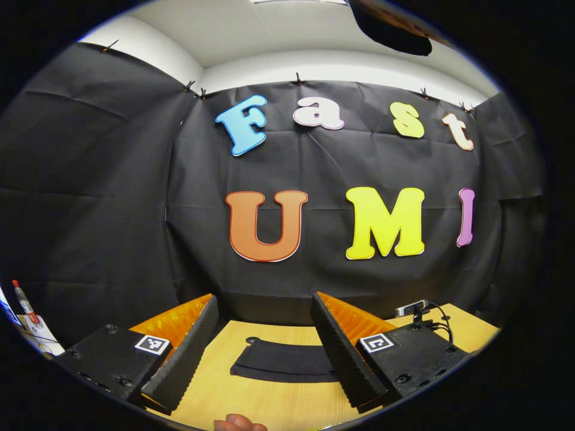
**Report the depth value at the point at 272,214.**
I'd estimate 0.683 metres.

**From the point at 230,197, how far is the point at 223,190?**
Straight line: 0.047 metres.

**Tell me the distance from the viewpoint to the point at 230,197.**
Looks like 0.698 metres.

